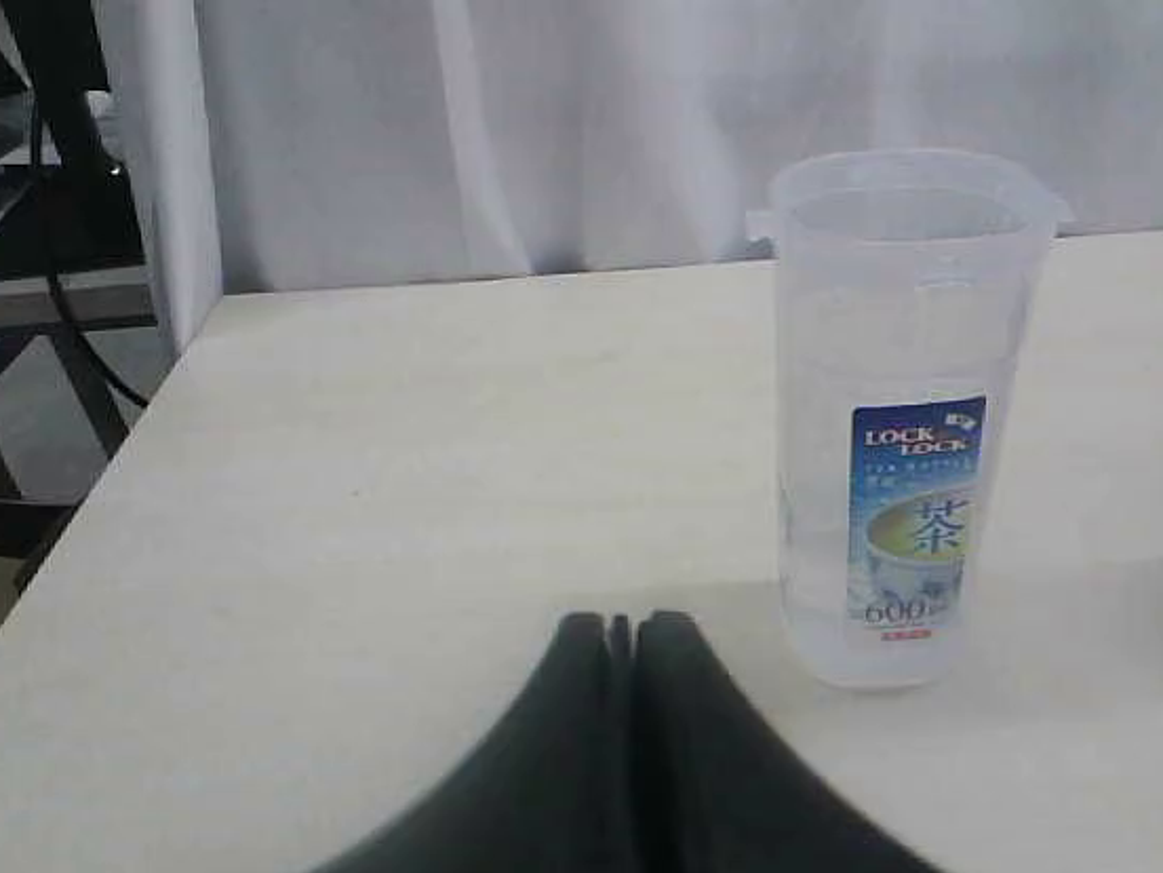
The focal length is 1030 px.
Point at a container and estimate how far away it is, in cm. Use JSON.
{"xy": [898, 412], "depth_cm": 29.7}
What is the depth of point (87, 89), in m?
0.712
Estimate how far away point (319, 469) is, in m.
0.500
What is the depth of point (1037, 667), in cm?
36.7
